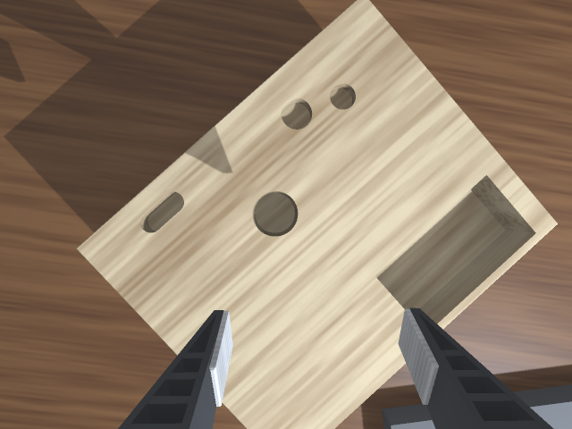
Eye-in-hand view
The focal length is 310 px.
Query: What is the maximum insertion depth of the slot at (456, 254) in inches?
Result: 1.0 inches
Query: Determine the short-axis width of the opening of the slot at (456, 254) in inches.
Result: 1.8 inches
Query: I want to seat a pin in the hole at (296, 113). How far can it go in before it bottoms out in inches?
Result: 0.3 inches
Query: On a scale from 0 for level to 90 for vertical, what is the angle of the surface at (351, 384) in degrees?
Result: 0 degrees
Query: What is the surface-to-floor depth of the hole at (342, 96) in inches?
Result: 0.3 inches
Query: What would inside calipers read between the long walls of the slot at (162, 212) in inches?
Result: 0.5 inches
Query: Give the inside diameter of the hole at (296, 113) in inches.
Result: 0.7 inches
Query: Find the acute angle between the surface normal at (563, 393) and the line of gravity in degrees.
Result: 90 degrees
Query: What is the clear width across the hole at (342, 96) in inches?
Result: 0.6 inches
